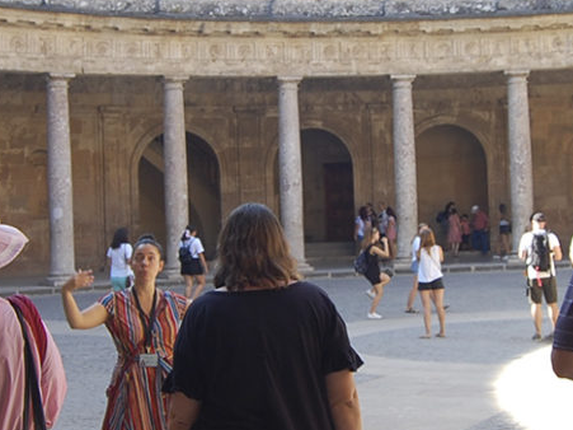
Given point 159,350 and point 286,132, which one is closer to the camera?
point 159,350

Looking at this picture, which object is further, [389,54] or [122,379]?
[389,54]

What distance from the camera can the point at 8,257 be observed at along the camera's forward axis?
304 cm

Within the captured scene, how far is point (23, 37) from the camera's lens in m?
21.5

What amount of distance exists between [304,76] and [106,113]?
4.95 metres

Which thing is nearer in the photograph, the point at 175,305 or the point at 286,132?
the point at 175,305

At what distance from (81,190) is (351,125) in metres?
6.66

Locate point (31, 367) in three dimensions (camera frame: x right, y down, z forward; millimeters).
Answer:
(-653, 388, 2965)

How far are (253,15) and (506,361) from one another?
13083 mm

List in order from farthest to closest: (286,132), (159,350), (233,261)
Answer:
1. (286,132)
2. (159,350)
3. (233,261)

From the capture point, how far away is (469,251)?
27.9 m

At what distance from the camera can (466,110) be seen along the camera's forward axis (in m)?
27.9

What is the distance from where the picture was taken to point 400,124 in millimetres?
23976

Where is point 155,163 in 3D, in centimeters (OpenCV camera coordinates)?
(-312, -124, 2744)

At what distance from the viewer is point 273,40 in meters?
23.4

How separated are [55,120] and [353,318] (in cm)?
849

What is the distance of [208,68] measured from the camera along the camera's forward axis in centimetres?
2308

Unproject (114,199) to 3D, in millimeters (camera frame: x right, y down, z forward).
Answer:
(-3865, -366, 25980)

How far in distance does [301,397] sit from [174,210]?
1917 centimetres

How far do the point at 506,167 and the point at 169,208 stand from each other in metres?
9.19

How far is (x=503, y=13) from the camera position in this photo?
2365cm

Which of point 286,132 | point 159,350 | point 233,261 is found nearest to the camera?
point 233,261

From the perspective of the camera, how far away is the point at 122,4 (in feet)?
73.4
